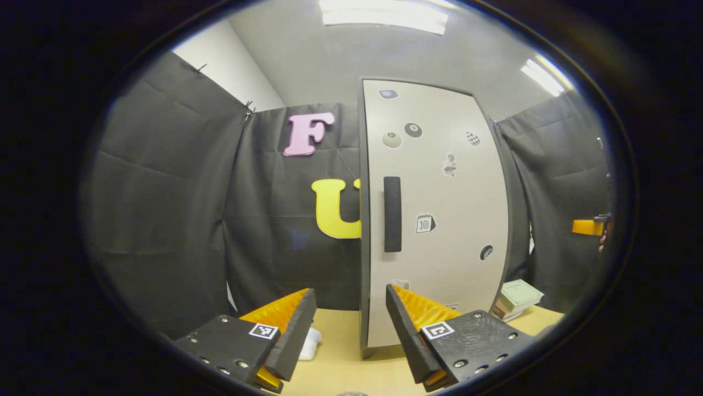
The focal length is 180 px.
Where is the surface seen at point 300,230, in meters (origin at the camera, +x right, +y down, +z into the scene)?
(-0.247, 0.168, 0.838)

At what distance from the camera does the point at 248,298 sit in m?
0.774

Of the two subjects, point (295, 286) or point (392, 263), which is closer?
point (392, 263)

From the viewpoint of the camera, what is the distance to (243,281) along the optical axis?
777 millimetres

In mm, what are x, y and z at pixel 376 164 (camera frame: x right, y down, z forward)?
(52, -81, 341)

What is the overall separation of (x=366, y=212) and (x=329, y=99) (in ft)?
8.953

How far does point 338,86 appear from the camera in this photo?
201.5 centimetres

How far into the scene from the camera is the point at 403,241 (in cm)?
30.7

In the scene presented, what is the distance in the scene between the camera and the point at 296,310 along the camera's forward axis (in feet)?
0.327

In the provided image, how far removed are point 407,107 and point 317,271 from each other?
0.857 metres

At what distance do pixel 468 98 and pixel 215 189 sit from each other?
1223 millimetres

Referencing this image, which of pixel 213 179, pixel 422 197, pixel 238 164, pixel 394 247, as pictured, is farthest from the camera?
pixel 238 164

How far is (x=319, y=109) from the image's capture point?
1023 mm

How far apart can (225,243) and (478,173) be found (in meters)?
1.160

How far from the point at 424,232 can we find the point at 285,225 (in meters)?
0.717

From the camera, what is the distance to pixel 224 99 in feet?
2.459

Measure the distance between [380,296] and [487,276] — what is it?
25.8 cm

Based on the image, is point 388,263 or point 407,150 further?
point 407,150

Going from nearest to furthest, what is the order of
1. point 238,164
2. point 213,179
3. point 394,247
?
point 394,247
point 213,179
point 238,164

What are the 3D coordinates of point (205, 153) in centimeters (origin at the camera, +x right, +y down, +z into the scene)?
(-78.7, -29.1, 67.7)

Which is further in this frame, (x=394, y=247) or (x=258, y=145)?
(x=258, y=145)

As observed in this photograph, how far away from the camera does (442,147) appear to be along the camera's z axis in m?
0.338

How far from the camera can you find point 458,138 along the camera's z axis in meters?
0.343
